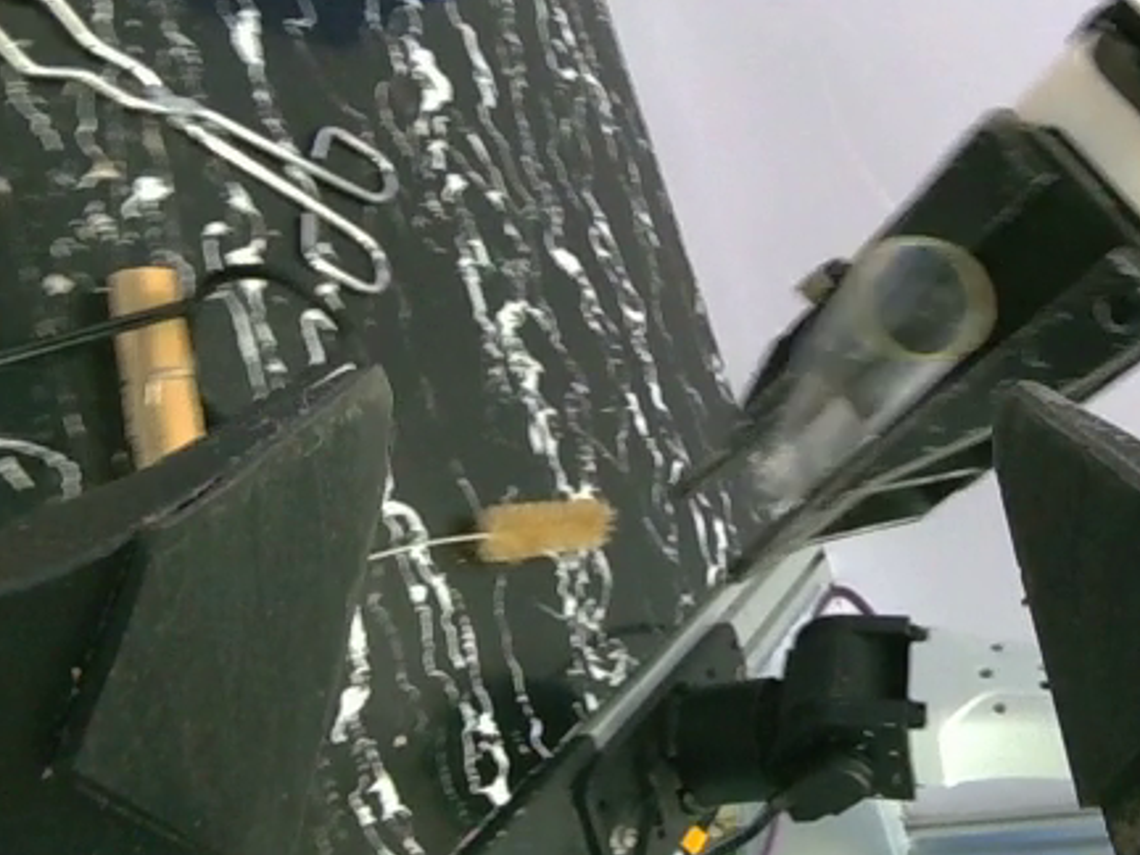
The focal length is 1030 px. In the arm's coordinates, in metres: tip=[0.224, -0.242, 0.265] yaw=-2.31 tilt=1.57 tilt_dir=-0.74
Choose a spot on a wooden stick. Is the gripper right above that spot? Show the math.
Wooden stick: pixel (154, 349)
Going straight down, the gripper lands: left of the image
Gap right in the image ≈ 0.044 m
Gap up in the image ≈ 0.121 m
Image right, in the arm's axes = (cos(yaw), sin(yaw)) = (cos(-2.31), sin(-2.31)) = (-0.674, -0.739)
Image up, in the arm's axes = (-sin(yaw), cos(yaw)) = (0.739, -0.674)
Move = gap right × image right + gap up × image up = 0.044 × (-0.674, -0.739) + 0.121 × (0.739, -0.674) = (0.060, -0.114) m
Goal = tip + move = (0.224, -0.242) + (0.060, -0.114) = (0.284, -0.356) m
Distance to move = √(0.060² + (-0.114)²) = 0.129 m
Lined up (within 0.02 m)? 0.129 ≥ 0.02, so no
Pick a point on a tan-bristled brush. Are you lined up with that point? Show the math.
Tan-bristled brush: pixel (534, 531)
Going straight down, the gripper lands: left of the image
Gap right in the image ≈ 0.251 m
Gap up in the image ≈ 0.145 m
Image right, in the arm's axes = (cos(yaw), sin(yaw)) = (cos(-2.31), sin(-2.31)) = (-0.674, -0.739)
Image up, in the arm's axes = (-sin(yaw), cos(yaw)) = (0.739, -0.674)
Move = gap right × image right + gap up × image up = 0.251 × (-0.674, -0.739) + 0.145 × (0.739, -0.674) = (-0.062, -0.283) m
Goal = tip + move = (0.224, -0.242) + (-0.062, -0.283) = (0.162, -0.525) m
Distance to move = √((-0.062)² + (-0.283)²) = 0.290 m
Lined up (within 0.02 m)? 0.290 ≥ 0.02, so no
